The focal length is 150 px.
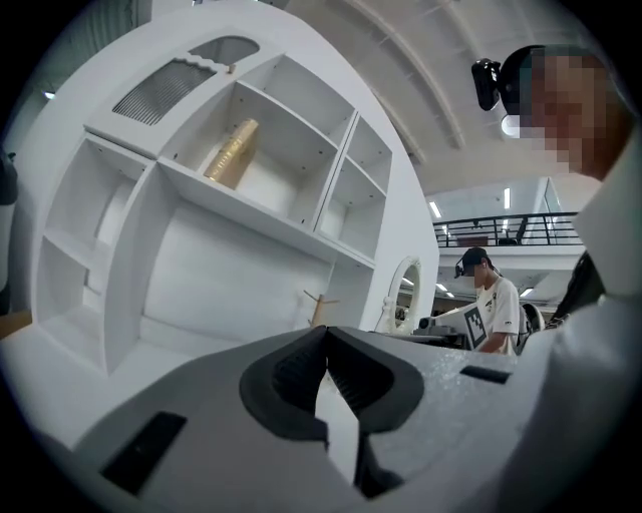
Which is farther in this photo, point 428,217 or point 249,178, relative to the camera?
point 428,217

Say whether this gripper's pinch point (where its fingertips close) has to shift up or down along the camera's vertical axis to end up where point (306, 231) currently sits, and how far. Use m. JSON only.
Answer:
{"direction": "up", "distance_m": 0.114}

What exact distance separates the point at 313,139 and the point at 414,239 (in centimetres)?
131.0

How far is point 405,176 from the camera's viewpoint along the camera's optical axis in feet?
4.154

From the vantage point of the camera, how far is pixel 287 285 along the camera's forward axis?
0.598 metres

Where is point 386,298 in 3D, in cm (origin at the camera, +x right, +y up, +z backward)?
(45.9, -30.6, -101.5)

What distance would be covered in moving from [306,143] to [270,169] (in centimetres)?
19.1

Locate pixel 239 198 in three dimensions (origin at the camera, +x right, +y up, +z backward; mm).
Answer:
(-179, 122, -290)

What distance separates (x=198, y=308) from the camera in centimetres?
40.9

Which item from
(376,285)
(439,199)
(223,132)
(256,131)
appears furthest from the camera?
(439,199)

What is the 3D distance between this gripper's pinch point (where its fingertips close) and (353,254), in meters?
0.388

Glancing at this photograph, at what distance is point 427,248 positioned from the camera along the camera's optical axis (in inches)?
61.79

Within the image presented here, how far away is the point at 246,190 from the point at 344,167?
0.373 m

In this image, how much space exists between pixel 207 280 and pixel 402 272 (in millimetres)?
1197

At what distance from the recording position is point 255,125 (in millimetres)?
313

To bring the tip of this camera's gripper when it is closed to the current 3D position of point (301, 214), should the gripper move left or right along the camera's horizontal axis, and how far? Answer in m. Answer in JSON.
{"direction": "left", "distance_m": 0.076}

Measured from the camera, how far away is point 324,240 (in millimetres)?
416

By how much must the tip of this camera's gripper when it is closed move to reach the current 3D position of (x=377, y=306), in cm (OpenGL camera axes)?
(36.8, -29.3, -86.1)

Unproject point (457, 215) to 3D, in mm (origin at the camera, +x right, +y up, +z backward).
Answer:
(4577, 1345, -4029)

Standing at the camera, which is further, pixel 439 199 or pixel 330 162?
pixel 439 199

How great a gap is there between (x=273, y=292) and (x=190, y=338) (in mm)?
350

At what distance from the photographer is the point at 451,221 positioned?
3354 mm

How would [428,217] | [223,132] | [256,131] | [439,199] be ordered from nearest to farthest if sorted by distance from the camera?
[256,131] → [223,132] → [428,217] → [439,199]

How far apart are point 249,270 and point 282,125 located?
503 millimetres

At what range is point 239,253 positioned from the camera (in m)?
0.493

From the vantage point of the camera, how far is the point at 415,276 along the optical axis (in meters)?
1.277
